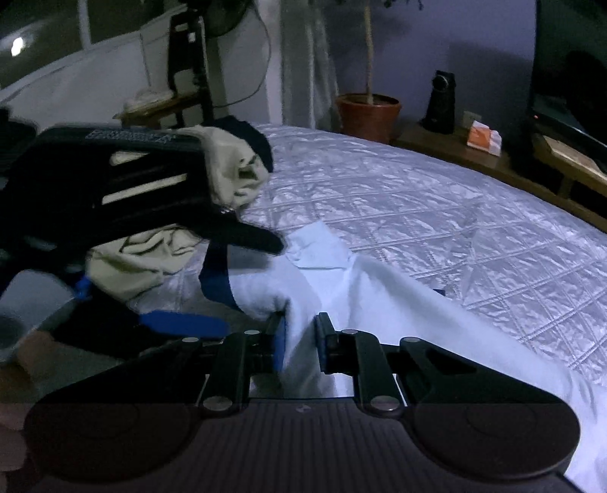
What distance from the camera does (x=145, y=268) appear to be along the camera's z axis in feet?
0.884

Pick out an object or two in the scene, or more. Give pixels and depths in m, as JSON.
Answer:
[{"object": "white garment", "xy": [379, 288], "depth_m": 0.210}, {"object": "quilted bed", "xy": [455, 212], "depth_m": 0.344}]

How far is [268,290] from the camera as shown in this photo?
0.513 ft

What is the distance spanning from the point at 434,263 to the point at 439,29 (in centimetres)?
123.5

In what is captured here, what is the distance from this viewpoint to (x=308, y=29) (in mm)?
869

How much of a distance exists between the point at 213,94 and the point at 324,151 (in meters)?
1.003

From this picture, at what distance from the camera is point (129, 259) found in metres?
0.257

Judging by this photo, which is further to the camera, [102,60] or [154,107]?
[102,60]

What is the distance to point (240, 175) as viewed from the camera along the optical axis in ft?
1.084

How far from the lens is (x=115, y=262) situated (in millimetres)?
277

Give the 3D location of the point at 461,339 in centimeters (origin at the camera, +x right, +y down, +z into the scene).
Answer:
(11.0, 6.2, 16.9)

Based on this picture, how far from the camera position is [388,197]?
0.376 meters

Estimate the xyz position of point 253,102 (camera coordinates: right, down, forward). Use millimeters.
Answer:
(-223, -667, 1130)

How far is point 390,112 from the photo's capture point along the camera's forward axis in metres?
0.905

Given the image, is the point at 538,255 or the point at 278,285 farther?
the point at 538,255

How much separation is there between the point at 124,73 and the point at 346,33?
1864 millimetres

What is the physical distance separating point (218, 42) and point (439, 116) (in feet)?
3.374

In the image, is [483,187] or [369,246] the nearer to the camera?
[369,246]
